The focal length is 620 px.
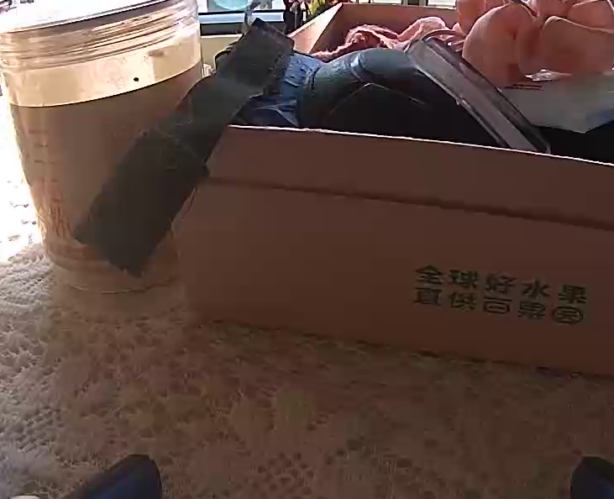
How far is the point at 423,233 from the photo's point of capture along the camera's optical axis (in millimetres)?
162

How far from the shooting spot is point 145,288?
0.694 feet

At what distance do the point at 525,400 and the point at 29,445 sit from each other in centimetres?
13.5

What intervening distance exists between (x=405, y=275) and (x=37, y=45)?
0.128 m

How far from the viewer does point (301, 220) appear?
0.564 feet

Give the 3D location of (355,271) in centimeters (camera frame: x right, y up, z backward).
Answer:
(1.3, -0.6, -17.4)

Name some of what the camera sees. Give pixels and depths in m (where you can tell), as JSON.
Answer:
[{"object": "pink scrunchie", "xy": [543, 28]}, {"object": "black strap", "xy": [163, 159]}, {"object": "pink cardboard box", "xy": [509, 251], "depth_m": 0.155}]

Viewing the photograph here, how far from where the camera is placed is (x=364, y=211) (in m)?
0.165

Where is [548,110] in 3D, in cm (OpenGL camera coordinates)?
(7.3, 4.4, -17.9)

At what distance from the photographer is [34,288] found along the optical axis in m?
0.217

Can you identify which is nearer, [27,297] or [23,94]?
[23,94]

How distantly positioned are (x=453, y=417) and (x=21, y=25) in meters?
0.171

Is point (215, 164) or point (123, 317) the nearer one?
point (215, 164)

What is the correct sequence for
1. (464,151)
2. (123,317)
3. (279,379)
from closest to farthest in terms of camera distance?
(464,151)
(279,379)
(123,317)

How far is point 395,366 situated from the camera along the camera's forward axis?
17.3 centimetres

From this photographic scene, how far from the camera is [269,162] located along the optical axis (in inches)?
6.58

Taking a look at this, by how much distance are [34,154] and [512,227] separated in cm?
14.8

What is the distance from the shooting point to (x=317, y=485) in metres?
0.139
